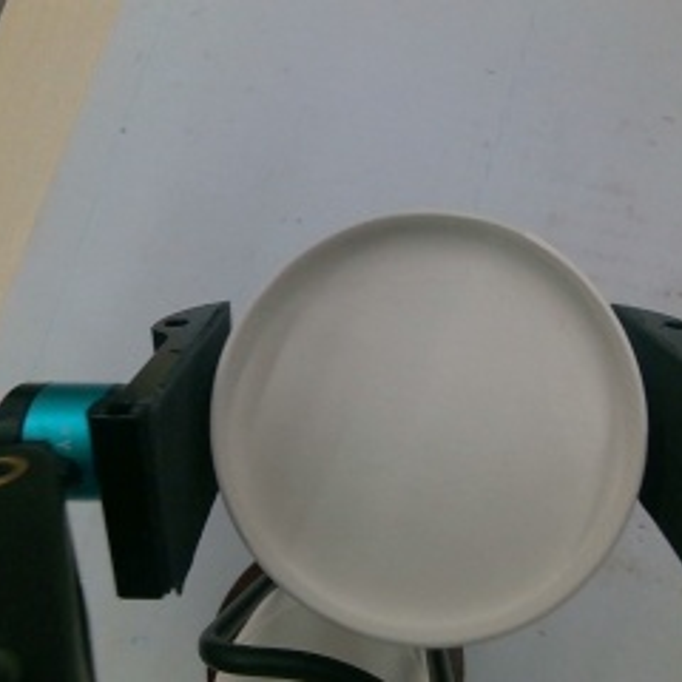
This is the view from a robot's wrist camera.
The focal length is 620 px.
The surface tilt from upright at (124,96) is 90°.
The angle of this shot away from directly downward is 9°.
